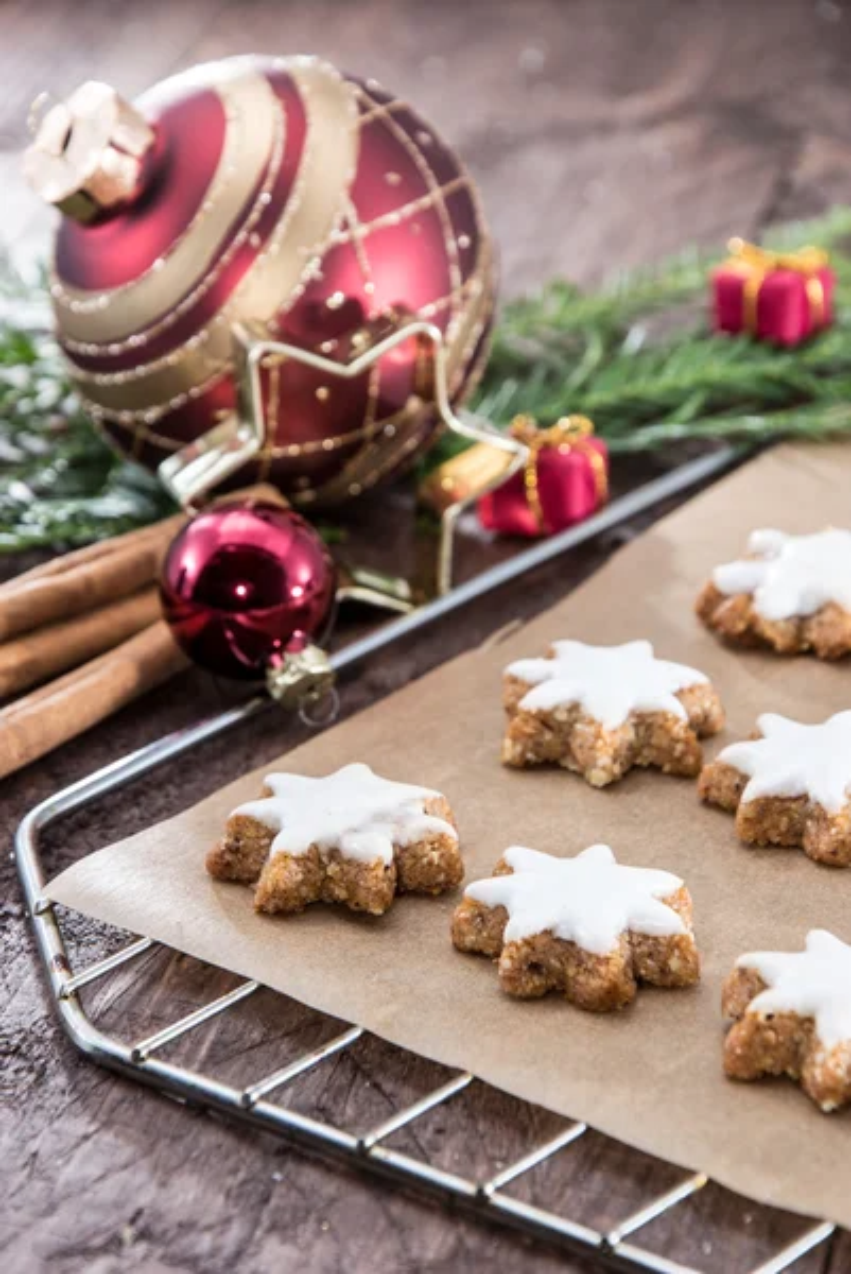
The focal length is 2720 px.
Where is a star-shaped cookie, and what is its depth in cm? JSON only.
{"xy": [340, 841], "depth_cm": 47.7}
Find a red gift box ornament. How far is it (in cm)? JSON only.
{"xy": [550, 480], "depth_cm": 59.1}
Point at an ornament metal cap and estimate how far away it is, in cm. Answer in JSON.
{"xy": [88, 151], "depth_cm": 53.7}
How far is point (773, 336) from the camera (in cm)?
65.9
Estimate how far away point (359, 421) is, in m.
0.56
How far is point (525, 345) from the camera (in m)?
0.68
